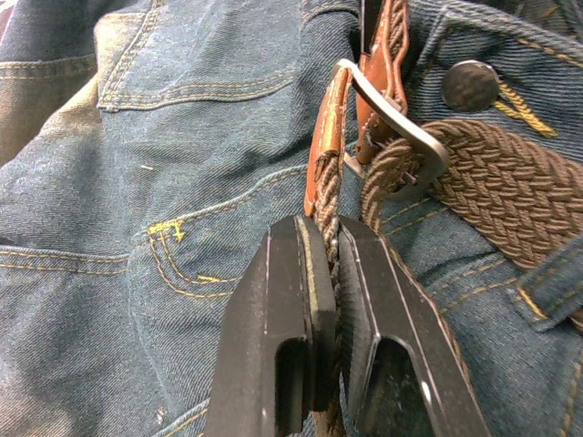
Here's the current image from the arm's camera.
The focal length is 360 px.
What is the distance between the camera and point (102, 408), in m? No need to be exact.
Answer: Somewhere near 0.12m.
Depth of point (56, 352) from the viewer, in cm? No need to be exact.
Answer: It's about 12cm away.
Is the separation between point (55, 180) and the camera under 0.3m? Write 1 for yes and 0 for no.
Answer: 1
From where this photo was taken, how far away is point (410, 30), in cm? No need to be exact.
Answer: I'd say 10cm.
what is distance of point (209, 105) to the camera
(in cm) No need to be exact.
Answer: It's roughly 16cm from the lens.
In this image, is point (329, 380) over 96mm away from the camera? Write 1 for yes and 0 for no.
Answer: 0
